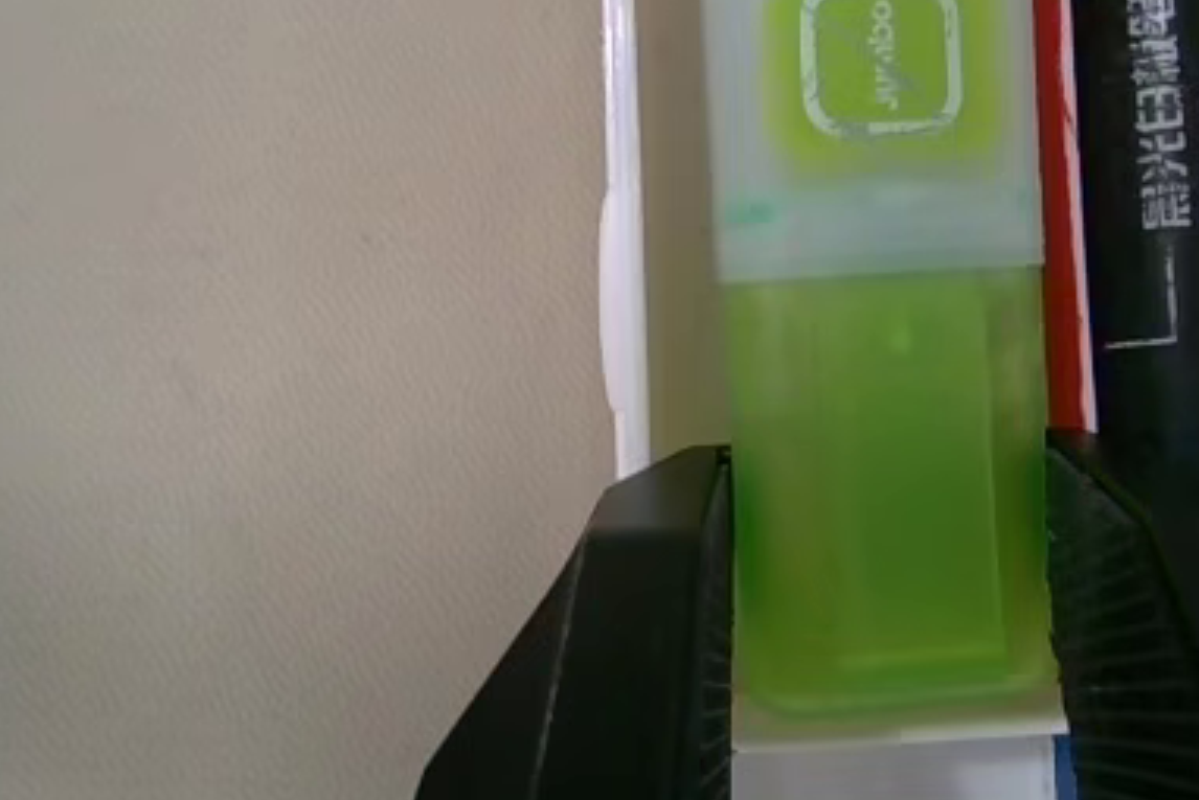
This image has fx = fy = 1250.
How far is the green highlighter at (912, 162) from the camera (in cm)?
9.4
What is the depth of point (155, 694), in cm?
11.0
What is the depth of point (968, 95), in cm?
9.1
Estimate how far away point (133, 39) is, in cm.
11.4
